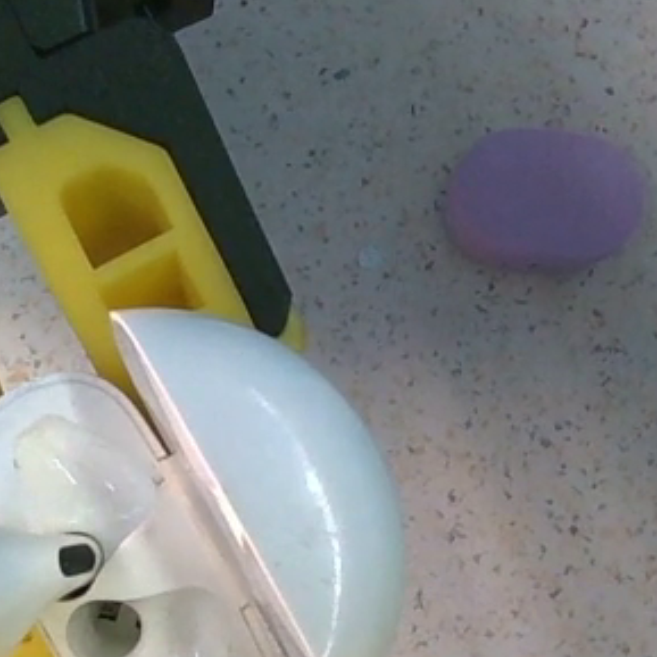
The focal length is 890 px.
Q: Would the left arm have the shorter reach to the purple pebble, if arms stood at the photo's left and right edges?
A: No
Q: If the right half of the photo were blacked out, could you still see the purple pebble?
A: No
